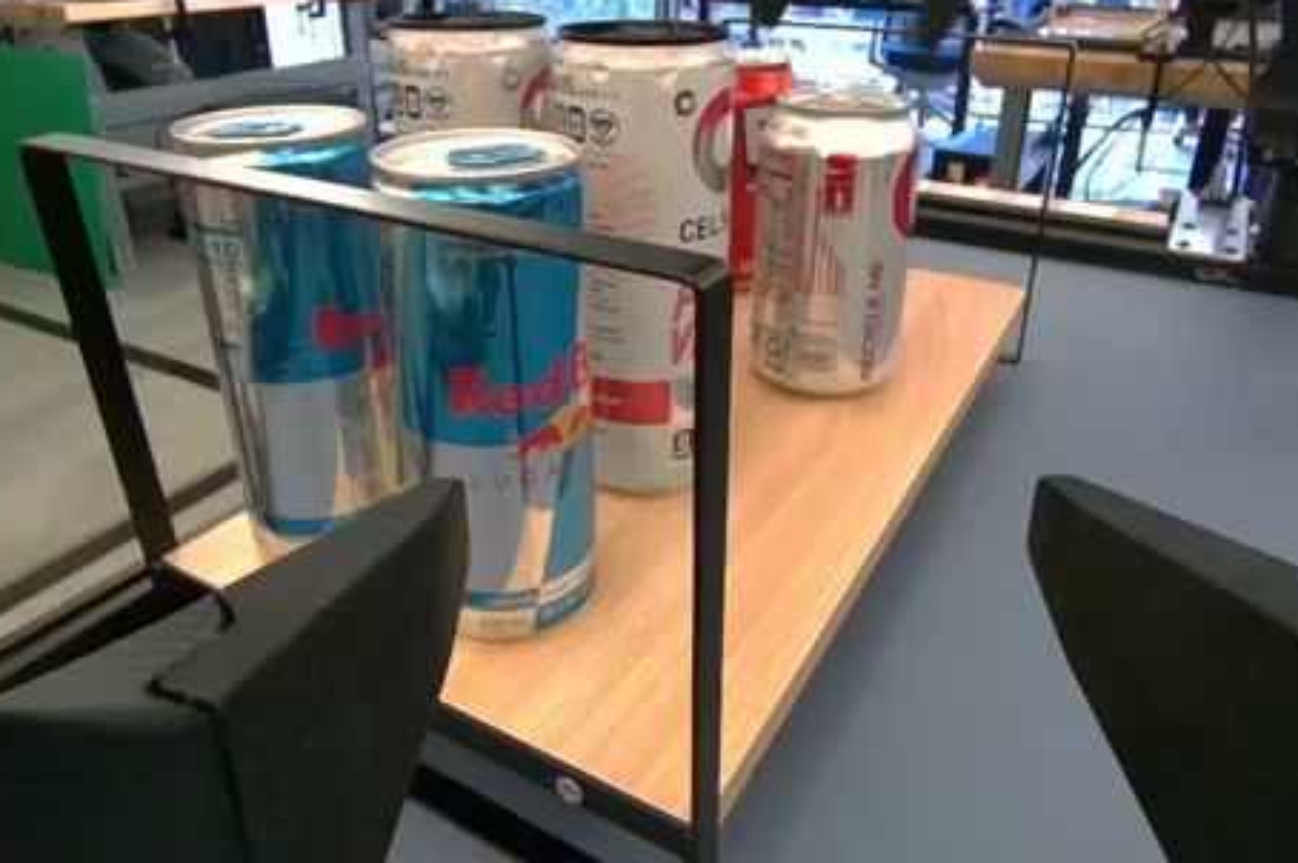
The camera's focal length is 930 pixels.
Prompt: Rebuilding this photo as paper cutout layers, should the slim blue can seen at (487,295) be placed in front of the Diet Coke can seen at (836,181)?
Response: yes

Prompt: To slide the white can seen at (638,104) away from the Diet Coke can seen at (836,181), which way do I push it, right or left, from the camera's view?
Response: left

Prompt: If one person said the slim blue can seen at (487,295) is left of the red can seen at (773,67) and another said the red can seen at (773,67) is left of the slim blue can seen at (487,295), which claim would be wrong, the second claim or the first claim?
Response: the second claim

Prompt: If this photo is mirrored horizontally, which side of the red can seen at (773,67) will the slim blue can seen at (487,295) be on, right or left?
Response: right

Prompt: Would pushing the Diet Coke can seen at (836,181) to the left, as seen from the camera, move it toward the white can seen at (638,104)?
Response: yes

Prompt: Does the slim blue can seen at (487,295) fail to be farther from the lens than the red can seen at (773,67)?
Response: yes

